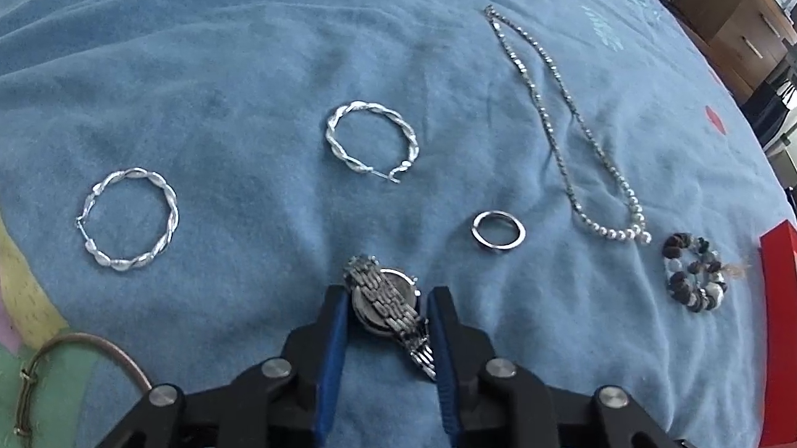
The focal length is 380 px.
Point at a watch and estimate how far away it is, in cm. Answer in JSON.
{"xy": [385, 306], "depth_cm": 11.5}
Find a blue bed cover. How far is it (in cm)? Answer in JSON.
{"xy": [271, 29], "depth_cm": 17.2}
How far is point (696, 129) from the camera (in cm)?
28.8
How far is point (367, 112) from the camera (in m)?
0.16
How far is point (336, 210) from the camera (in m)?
0.14
